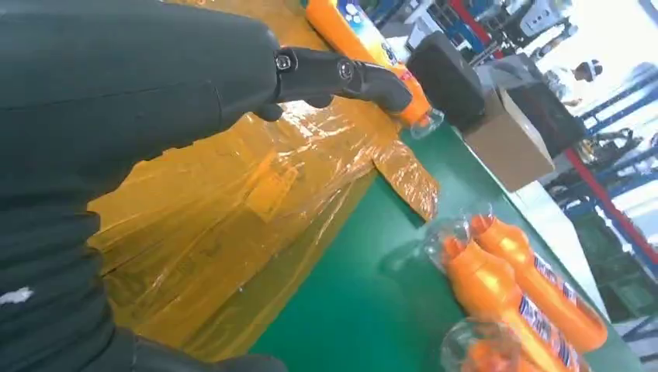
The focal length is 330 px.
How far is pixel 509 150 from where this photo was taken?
0.86m

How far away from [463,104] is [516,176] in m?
0.24

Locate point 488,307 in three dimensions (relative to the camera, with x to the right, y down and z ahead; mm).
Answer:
(186, 143, 395)

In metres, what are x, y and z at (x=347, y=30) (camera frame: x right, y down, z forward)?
(0.021, -0.242, 0.508)

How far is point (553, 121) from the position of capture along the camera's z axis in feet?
5.31

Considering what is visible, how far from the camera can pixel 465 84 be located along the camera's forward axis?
0.83m

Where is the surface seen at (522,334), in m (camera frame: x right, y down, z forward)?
(0.221, 0.171, 0.383)

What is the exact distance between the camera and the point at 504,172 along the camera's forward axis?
89.2 cm

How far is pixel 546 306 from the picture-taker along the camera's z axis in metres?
0.49

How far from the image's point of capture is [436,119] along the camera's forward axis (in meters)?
0.57

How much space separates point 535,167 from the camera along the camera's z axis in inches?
33.98

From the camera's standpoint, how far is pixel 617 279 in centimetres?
223.1

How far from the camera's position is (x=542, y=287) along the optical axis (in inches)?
19.42

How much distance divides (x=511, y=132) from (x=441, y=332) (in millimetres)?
651
